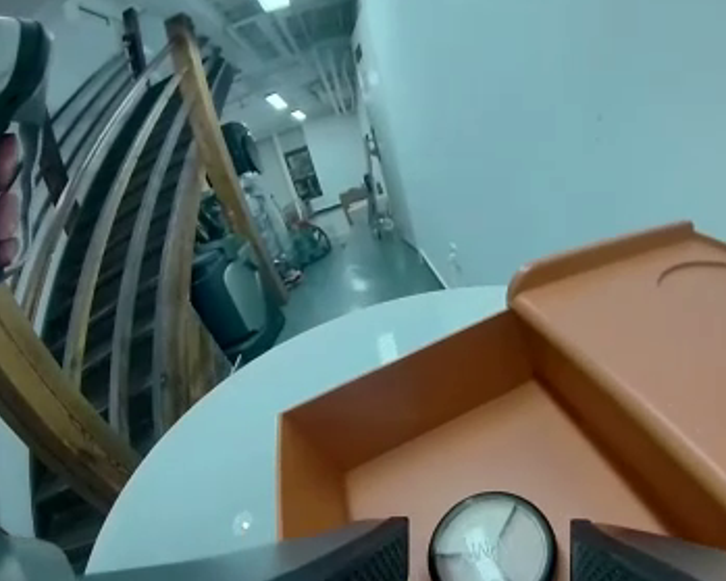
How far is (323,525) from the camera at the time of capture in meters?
0.117

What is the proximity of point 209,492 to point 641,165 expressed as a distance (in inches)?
20.05

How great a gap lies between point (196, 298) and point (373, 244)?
211.1cm

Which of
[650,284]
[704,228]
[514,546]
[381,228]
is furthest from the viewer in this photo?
[381,228]

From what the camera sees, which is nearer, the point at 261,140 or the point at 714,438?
the point at 714,438

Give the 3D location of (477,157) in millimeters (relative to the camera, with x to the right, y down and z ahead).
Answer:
(282, -373, 818)

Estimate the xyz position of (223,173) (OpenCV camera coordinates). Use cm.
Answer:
(-103.5, -85.4, 242.8)

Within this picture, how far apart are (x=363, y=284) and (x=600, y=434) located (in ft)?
8.293

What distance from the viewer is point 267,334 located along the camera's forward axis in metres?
2.115

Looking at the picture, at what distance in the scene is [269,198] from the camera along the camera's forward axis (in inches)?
124.12

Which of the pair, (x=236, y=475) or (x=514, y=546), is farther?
(x=236, y=475)

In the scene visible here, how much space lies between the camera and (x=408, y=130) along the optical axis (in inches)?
65.59

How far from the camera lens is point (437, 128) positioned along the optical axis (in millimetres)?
1135

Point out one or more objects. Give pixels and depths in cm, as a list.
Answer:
- orange box (444, 440): 15.2 cm
- round makeup compact (494, 552): 7.8 cm

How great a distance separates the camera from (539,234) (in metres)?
0.562

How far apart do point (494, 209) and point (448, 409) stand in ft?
2.466

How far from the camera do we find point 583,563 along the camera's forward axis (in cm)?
5.1

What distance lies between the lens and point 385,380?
0.145 metres
